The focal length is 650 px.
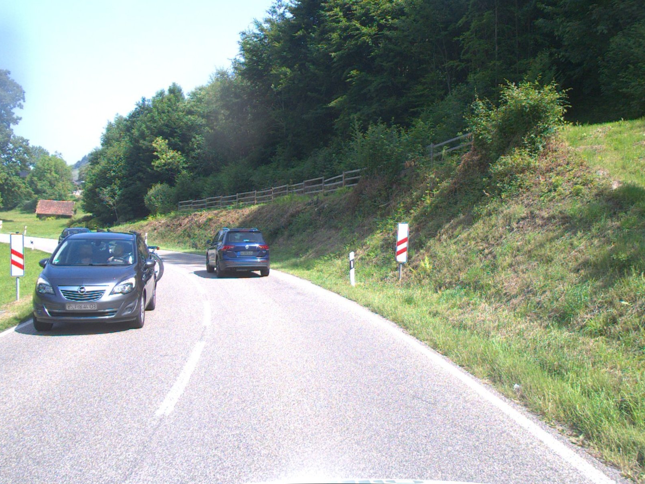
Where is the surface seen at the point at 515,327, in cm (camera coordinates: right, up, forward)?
(253, -106, 847)

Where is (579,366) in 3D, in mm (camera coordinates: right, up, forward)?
(2492, -1149, 6262)

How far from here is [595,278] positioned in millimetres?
8418

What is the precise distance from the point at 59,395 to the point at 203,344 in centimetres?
315

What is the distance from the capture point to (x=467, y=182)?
18805 millimetres

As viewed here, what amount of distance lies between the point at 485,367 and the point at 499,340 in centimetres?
65

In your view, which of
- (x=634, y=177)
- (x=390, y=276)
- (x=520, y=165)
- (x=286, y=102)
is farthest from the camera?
(x=286, y=102)

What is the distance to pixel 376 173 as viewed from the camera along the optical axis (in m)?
28.2

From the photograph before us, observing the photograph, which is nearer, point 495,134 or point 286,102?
point 495,134

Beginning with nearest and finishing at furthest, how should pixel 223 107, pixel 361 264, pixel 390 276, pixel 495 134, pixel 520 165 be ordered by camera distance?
pixel 520 165, pixel 390 276, pixel 495 134, pixel 361 264, pixel 223 107

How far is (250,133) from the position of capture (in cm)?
6931

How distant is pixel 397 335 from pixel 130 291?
466cm

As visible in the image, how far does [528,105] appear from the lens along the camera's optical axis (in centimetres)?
1656

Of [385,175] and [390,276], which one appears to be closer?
[390,276]

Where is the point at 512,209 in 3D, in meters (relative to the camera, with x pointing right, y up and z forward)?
(3.97, 0.66, 13.48)

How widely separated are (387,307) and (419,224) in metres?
7.93

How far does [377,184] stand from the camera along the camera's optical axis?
27.3 metres

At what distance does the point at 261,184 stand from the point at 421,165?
31272mm

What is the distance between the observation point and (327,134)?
5149 centimetres

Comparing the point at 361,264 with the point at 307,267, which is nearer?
the point at 361,264

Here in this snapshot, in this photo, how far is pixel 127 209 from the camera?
75182 millimetres

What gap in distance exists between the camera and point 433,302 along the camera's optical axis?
12146mm

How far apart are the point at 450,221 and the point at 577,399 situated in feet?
40.6
